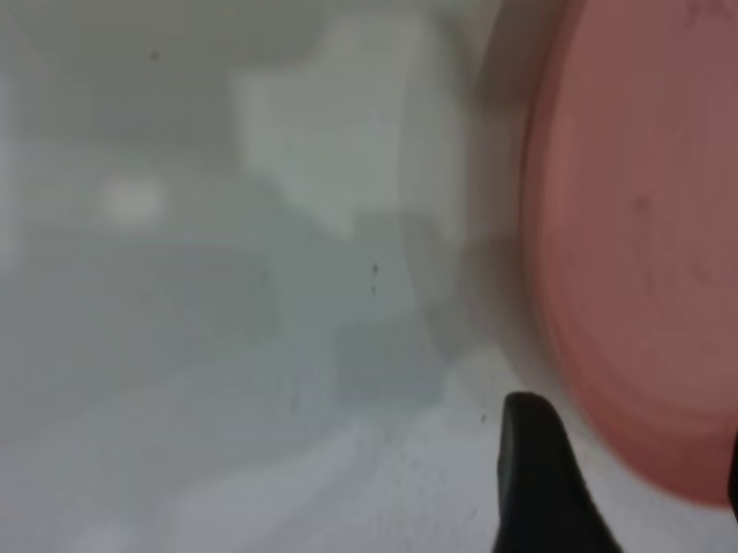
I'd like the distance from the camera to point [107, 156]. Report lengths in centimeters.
15.6 centimeters.
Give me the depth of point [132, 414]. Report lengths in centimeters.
17.2 centimeters.
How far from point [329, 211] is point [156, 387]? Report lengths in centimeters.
6.0 centimeters.
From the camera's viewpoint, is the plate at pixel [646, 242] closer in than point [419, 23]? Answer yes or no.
No.
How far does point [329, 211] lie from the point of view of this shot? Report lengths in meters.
0.176 meters.
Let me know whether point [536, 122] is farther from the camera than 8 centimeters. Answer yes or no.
Yes.
